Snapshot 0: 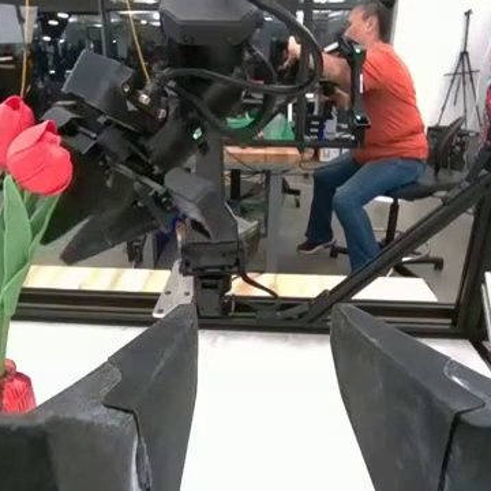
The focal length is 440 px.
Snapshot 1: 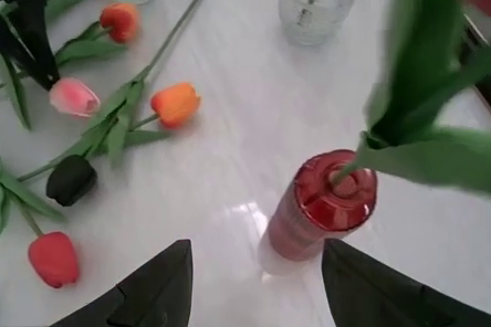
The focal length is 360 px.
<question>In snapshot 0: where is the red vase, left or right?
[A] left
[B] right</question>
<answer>[A] left</answer>
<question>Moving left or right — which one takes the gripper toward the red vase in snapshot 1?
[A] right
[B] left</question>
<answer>[A] right</answer>
